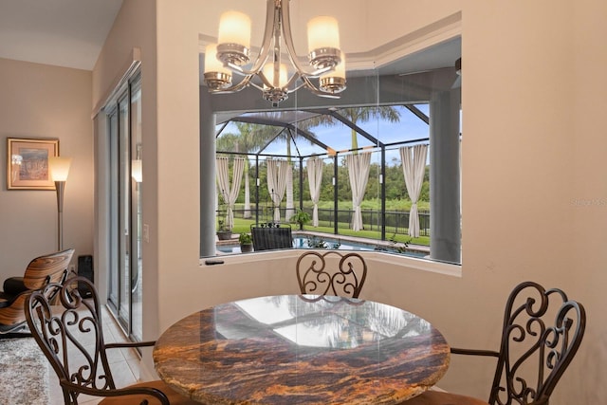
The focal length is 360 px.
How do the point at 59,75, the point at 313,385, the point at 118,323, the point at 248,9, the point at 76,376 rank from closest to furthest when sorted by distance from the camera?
the point at 313,385 < the point at 76,376 < the point at 248,9 < the point at 118,323 < the point at 59,75

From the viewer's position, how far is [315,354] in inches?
52.7

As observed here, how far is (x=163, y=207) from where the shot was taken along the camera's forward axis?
2.34 metres

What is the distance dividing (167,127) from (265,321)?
4.59 ft

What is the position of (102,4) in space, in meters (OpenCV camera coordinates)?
(-1.79, -1.77, 3.26)

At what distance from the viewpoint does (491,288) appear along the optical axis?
210 centimetres

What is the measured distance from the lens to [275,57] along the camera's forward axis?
71.9 inches

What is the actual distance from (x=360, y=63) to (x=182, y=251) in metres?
2.03

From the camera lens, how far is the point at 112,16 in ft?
11.5

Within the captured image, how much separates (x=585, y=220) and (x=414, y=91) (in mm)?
1505

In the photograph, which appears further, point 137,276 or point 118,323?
point 118,323

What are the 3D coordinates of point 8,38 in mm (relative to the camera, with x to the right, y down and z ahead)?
(-3262, -1812, 4027)

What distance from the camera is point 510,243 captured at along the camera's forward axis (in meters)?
2.04

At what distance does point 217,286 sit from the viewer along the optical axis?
2574 mm

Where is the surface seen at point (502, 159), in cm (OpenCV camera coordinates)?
(112, -24, 206)

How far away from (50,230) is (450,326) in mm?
4991

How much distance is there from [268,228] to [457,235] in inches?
57.2

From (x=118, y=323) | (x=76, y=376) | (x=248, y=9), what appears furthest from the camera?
(x=118, y=323)

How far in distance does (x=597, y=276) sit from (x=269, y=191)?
2190 millimetres

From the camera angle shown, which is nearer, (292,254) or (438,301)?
(438,301)

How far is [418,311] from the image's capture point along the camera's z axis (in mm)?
2504

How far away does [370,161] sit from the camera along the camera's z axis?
10.1 feet

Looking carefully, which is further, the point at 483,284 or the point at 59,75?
the point at 59,75
